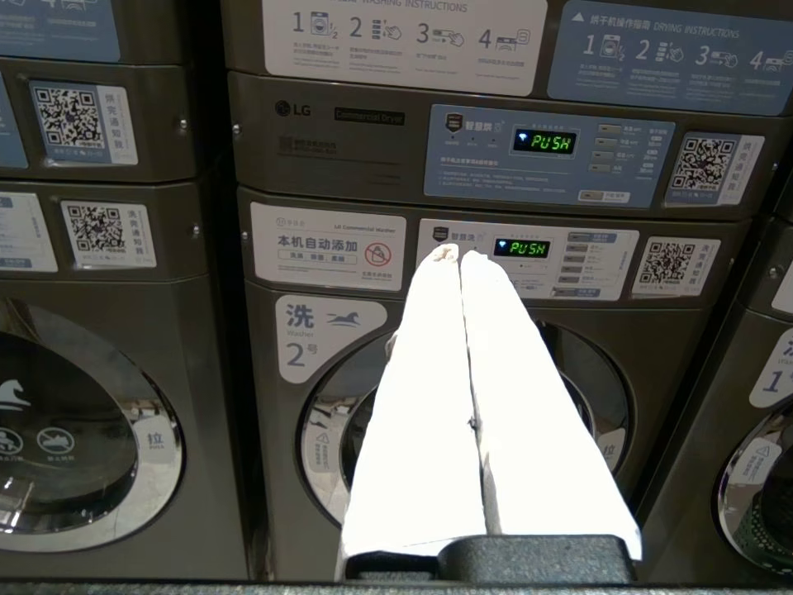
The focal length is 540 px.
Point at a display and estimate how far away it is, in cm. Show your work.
Position in the image: (535, 141)
Edges: (514, 139), (575, 144)
Size in the image = sqrt((575 - 514)^2 + (144 - 139)^2) = 61 px
True size ≈ 6.9 cm
Distance = focal length * true size / size in the image = 540 * 6.9 / 61 = 61.1 cm
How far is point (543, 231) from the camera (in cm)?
65.2
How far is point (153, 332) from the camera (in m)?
0.735
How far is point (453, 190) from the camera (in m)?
0.620
